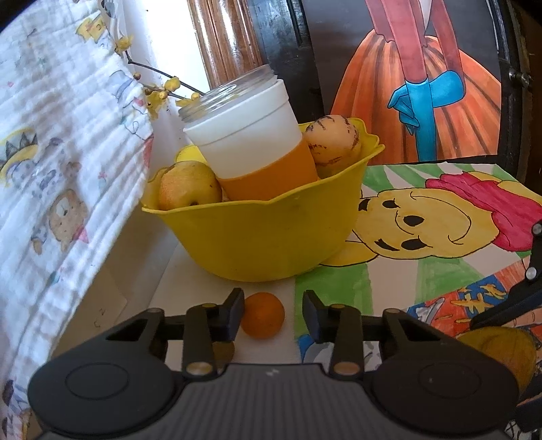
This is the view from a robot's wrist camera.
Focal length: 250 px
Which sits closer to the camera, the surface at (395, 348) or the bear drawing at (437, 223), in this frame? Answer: the surface at (395, 348)
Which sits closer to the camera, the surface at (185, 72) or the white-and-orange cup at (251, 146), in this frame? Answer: the white-and-orange cup at (251, 146)
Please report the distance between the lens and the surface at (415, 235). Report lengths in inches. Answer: 9 in
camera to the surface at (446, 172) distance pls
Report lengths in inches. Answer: 12 in
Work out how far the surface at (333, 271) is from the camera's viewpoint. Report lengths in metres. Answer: 0.21 m
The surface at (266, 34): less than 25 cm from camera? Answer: no
